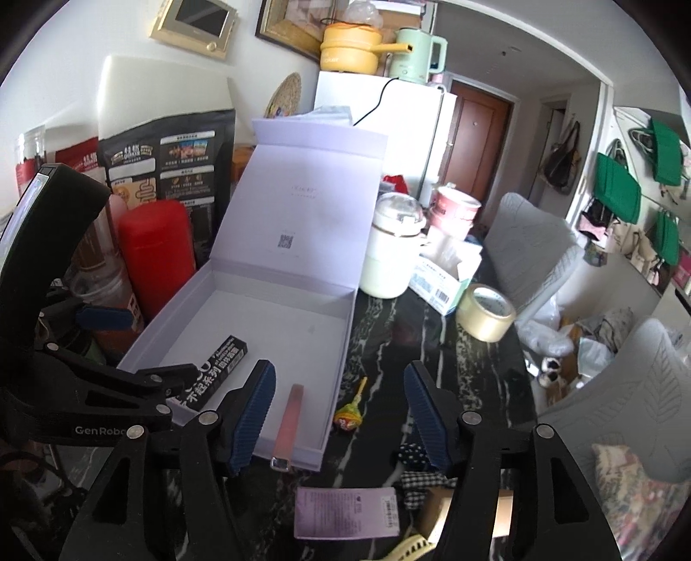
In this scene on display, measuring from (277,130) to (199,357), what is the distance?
36.2cm

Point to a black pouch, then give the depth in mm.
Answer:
(172, 164), 298 mm

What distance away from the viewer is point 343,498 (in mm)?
182

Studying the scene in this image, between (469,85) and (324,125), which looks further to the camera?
(469,85)

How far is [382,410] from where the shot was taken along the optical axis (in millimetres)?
279

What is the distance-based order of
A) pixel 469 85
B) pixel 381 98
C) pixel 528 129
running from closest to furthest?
pixel 381 98
pixel 528 129
pixel 469 85

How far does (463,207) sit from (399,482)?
1.372 feet

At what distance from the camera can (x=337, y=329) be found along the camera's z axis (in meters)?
0.364

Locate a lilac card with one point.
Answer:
(345,511)

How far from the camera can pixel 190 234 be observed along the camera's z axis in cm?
30.3

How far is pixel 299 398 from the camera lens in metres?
0.242

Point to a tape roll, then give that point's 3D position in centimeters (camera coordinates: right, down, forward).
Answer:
(485, 312), at (23.0, 2.8, 37.6)

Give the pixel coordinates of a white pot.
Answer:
(393,250)

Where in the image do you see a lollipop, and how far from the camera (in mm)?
(350, 414), 245 mm

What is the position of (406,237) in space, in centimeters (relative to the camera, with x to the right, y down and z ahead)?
(9.5, -8.2, 37.0)

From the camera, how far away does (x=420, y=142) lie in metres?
0.808

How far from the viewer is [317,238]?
14.25 inches

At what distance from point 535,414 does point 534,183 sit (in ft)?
9.713

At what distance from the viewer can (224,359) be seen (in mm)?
272

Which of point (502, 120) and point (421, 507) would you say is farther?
point (502, 120)

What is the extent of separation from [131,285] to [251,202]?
0.216 metres

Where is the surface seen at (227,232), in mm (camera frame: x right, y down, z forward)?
(-168, -93, 364)
